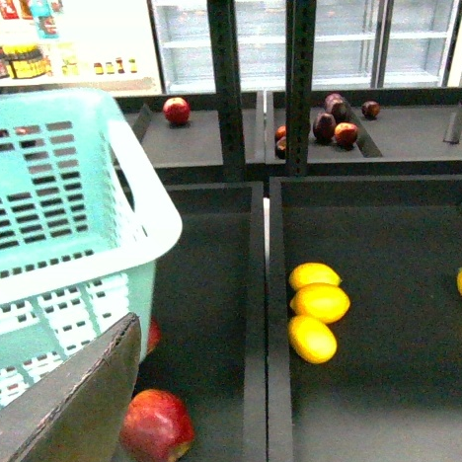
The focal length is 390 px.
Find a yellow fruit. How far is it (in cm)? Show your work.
Pixel: (319, 301)
Endpoints: (319, 282), (320, 320)
Size in the image = sqrt((320 - 319)**2 + (320 - 282)**2) = 38 px
Physical size ~ 6.1 cm
Distance from the camera = focal length * physical size / size in the image = 390 * 6.1 / 38 = 62.6 cm
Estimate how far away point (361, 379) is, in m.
0.541
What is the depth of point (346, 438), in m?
0.471
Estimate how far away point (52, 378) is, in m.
0.074
